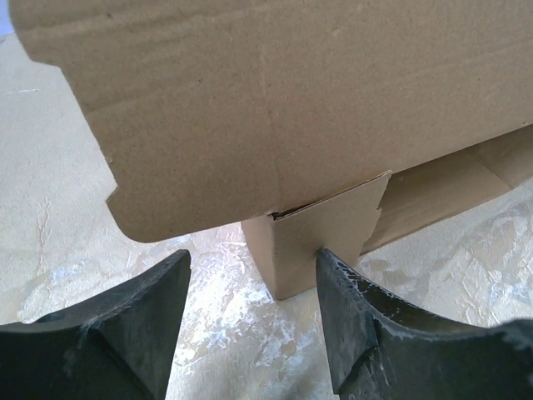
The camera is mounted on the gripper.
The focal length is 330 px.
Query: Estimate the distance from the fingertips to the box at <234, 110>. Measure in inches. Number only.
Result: 3.1
